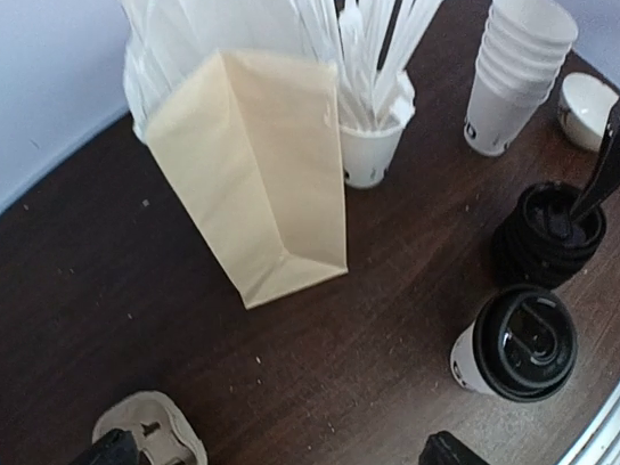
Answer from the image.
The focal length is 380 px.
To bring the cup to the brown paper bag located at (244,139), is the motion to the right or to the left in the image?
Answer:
left
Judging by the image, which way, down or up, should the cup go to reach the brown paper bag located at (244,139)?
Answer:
up
